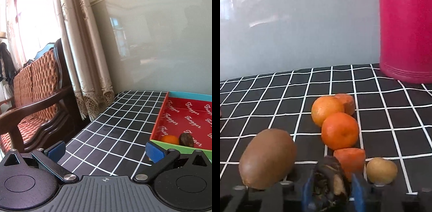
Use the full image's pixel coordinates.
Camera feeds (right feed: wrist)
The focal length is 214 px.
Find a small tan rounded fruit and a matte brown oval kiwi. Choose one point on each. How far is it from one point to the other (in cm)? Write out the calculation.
Small tan rounded fruit: at (381, 170), depth ≈ 17.1 cm
Matte brown oval kiwi: at (267, 162), depth ≈ 17.1 cm
Gap in the image plane ≈ 9.5 cm
Depth gap = 17.1 - 17.1 = 0.0 cm
Total distance = √(gap in the image plane² + depth gap²) = √(9.5² + 0.0²) = 9.5 cm
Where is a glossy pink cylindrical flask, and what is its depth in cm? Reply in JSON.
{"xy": [415, 5], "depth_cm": 27.2}
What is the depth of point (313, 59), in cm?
43.4
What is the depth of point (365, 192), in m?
0.10
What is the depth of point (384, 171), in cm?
17.1
